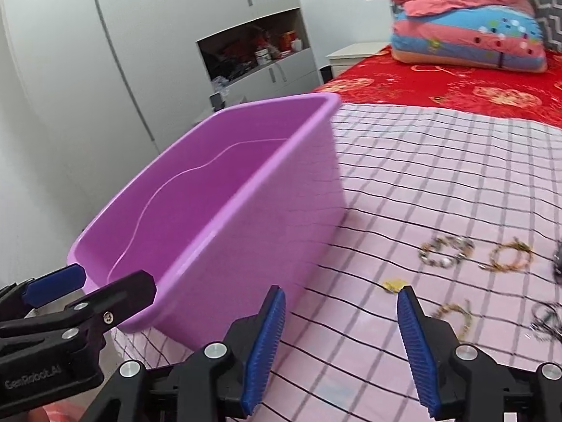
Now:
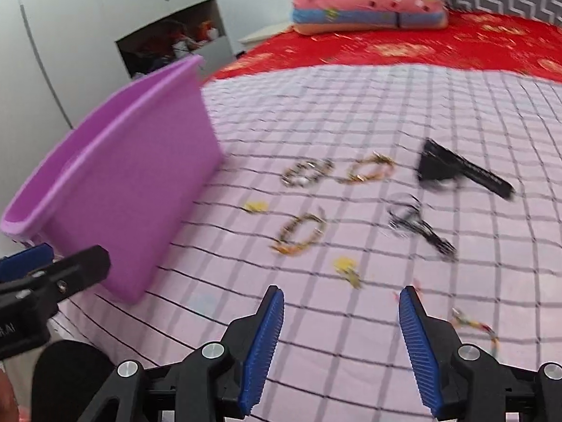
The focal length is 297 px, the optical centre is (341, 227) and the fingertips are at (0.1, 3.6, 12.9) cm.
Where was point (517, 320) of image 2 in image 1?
out of view
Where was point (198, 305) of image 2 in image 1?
[332, 395]
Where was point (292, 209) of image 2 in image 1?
[435, 295]
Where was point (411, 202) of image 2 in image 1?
[550, 303]
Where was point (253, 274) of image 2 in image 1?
[395, 368]
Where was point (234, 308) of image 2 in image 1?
[373, 402]
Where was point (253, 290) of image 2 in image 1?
[396, 385]
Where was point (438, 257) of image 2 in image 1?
out of view
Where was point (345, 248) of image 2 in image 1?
[493, 350]
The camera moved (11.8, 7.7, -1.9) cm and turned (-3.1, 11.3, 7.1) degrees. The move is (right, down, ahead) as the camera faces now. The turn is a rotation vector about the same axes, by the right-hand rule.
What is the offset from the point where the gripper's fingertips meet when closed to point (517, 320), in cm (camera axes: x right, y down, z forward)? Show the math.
Same point in image 1: out of view, so can't triangulate
Depth by eye: about 23.8 cm
Right of the camera: about 16.9 cm
Down from the camera: about 8.9 cm
Offset = (right, down, depth) - fingertips = (16.9, 8.9, 23.8) - (0.1, 3.6, 12.9) = (16.8, 5.3, 10.9) cm
If I closed now, would that point be between the fingertips? no
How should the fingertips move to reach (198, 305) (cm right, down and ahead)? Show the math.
Same point in image 1: (332, 395)
Lens distortion: too large to triangulate
Depth by eye: about 29.9 cm
Right of the camera: about -16.1 cm
Down from the camera: about 8.8 cm
Offset = (right, down, depth) - fingertips = (-16.1, 8.8, 29.9) - (0.1, 3.6, 12.9) = (-16.2, 5.2, 17.0) cm
If I closed now, would that point be between the fingertips? no
